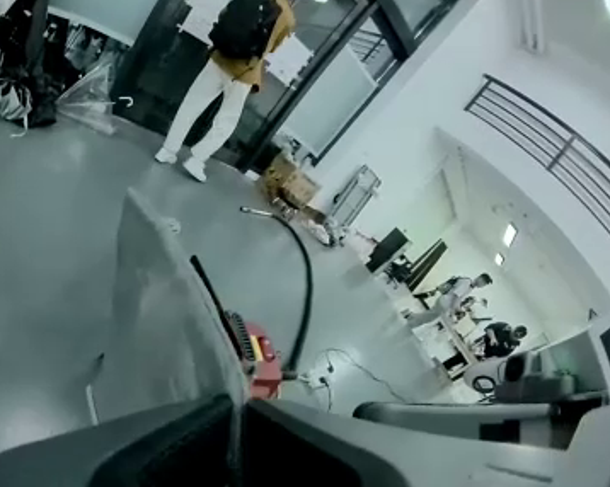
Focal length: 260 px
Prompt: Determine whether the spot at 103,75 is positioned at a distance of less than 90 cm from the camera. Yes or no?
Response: No

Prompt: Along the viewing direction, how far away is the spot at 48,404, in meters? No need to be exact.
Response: About 0.35 m

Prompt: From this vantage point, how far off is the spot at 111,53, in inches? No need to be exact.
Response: About 63 in

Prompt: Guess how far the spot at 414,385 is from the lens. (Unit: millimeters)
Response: About 2251 mm

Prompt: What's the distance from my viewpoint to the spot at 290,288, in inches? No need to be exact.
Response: About 70 in

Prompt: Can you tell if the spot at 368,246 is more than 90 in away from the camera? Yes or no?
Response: Yes

